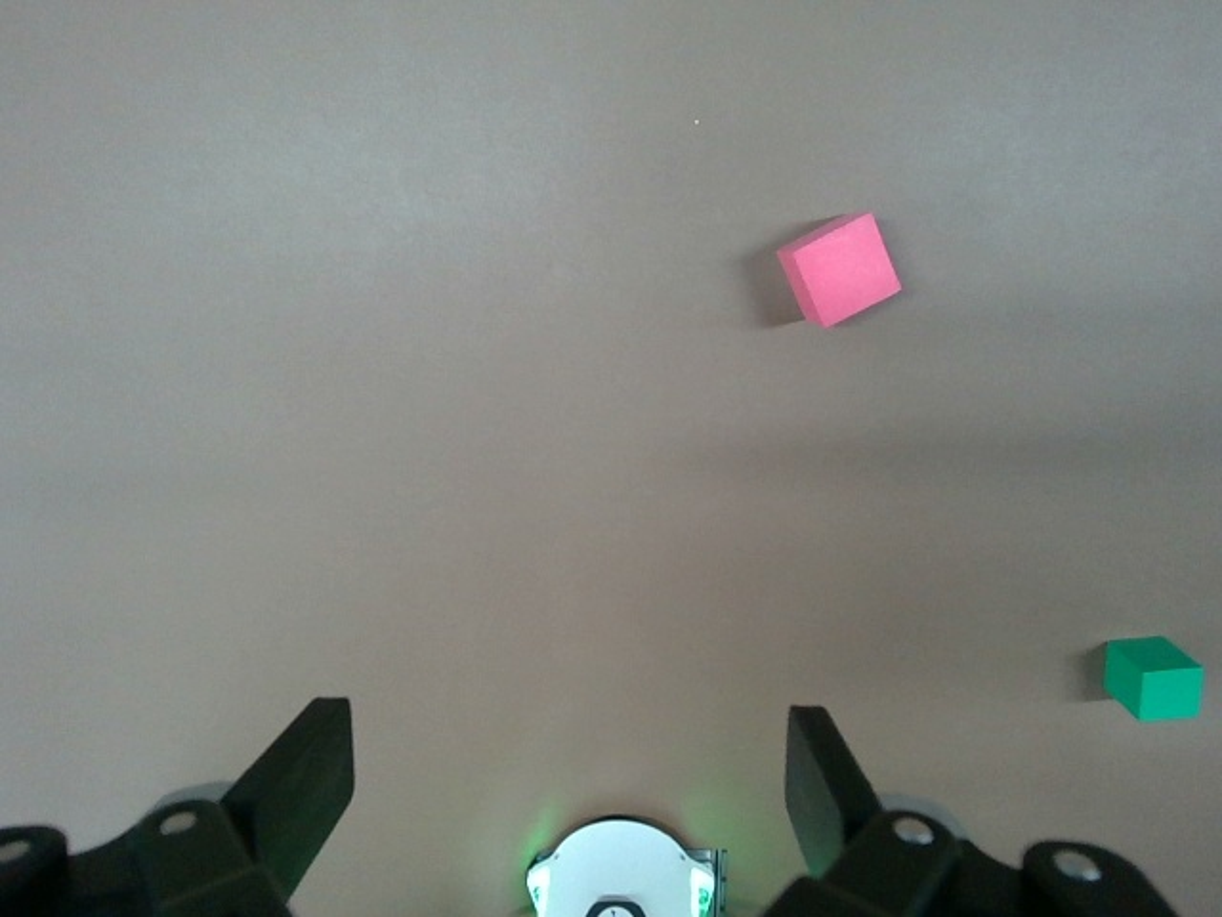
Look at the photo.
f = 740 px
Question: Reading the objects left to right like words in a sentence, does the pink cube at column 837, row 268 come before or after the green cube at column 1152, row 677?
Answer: before

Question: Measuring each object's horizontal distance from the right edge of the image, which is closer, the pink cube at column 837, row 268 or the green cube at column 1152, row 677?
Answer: the green cube

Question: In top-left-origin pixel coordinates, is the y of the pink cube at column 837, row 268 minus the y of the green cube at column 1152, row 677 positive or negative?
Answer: negative

